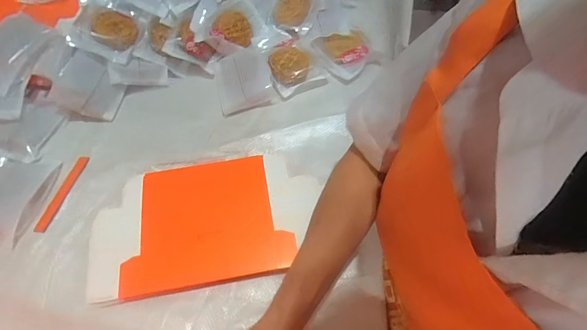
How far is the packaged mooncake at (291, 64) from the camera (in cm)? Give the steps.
Endpoints: (286, 40), (306, 91)
Real size ≈ 9.1 cm
Apparent size = √((306 - 286)² + (91 - 40)²) = 55 px
Focal length ≈ 360 px
Distance from the camera = focal length × real size / apparent size = 360 × 9.1 / 55 = 59.6 cm
